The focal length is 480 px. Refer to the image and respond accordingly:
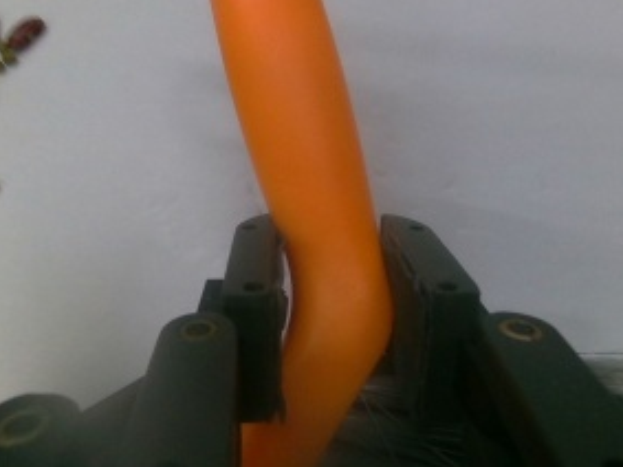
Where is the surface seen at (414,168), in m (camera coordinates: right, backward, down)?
(0.031, -0.144, -0.019)

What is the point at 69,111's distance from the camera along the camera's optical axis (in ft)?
0.519

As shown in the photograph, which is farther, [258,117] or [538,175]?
[538,175]

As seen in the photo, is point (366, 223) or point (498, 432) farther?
point (366, 223)

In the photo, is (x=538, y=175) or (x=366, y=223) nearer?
(x=366, y=223)

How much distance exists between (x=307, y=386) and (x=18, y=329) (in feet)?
0.307

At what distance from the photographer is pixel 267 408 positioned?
7.7 cm

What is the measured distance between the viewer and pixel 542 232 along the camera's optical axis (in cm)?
13.5

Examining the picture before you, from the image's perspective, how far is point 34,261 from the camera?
13.8cm

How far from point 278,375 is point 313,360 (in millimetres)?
12

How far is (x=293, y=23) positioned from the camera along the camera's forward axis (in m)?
0.088

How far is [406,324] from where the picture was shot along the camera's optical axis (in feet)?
0.273

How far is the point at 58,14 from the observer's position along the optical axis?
175mm

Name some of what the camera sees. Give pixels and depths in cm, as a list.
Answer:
- orange brush handle (315, 183): 8.9 cm

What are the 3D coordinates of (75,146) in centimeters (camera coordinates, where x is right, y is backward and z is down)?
(-7.8, -15.3, -2.9)

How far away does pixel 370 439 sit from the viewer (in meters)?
0.093

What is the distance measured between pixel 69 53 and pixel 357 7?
0.105 metres

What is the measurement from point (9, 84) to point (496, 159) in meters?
0.167
